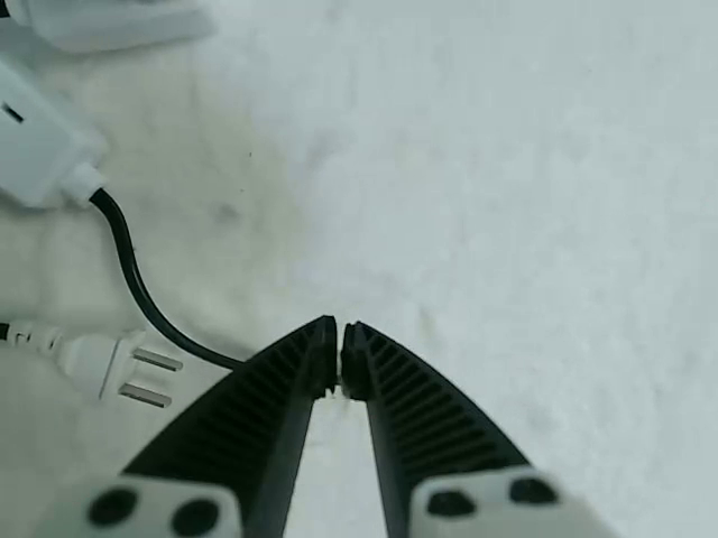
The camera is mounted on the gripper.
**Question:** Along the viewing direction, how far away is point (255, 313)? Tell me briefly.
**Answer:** Around 16.3 cm.

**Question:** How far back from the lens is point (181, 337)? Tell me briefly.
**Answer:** Depth: 15.7 cm.

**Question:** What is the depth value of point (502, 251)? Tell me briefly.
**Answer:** The depth is 16.5 cm.

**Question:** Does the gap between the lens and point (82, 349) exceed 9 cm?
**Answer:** Yep.

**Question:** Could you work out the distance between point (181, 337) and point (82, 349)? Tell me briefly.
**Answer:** About 2.9 cm, straight-line.

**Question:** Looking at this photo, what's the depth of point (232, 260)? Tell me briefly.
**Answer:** That's 16.1 cm.

